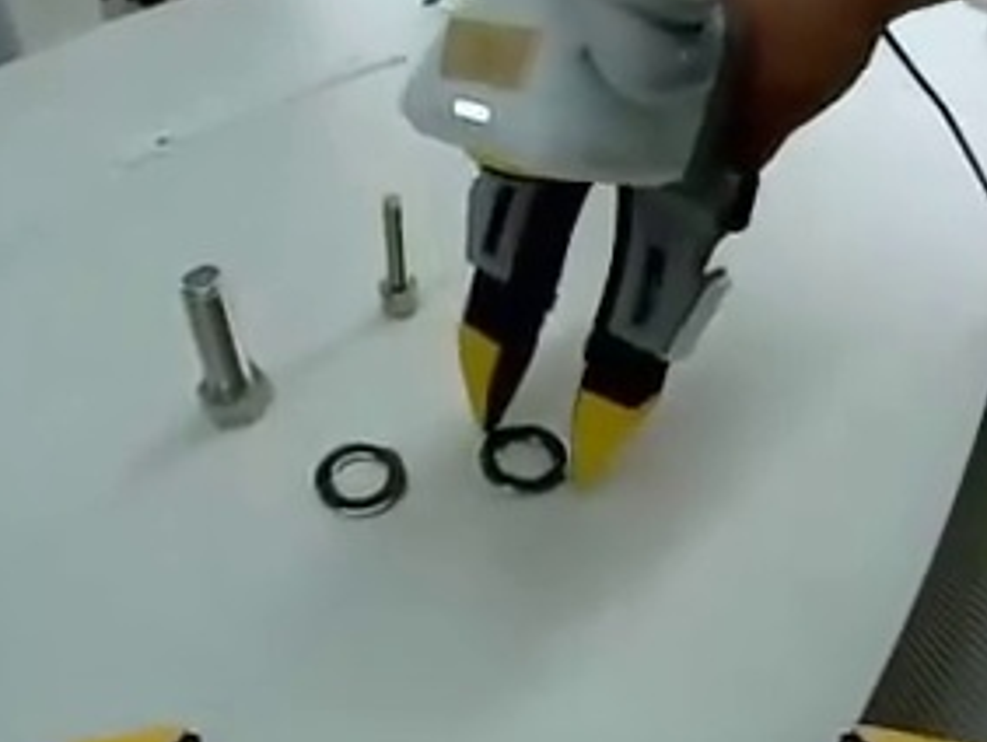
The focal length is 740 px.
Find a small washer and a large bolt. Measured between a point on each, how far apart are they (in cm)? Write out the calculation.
Small washer: at (344, 456), depth: about 28.3 cm
Large bolt: at (236, 390), depth: about 29.1 cm
Difference in the image plane: about 5.5 cm
Depth difference = 29.1 - 28.3 = 0.8 cm
Total distance = sqrt(difference in the image plane^2 + depth difference^2) = sqrt(5.5^2 + 0.8^2) = 5.6 cm
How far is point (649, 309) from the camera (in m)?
0.223
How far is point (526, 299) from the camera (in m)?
0.260
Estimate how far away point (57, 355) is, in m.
0.329
